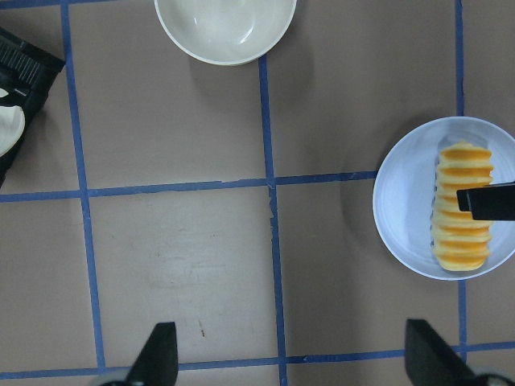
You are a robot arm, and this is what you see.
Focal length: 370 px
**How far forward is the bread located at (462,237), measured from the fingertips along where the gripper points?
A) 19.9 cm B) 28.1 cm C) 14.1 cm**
B

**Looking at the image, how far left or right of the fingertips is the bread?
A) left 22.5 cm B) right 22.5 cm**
B

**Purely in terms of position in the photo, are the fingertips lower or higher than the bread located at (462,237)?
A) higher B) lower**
B

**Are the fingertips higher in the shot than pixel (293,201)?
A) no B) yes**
A

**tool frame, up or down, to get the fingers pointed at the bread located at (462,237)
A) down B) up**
A

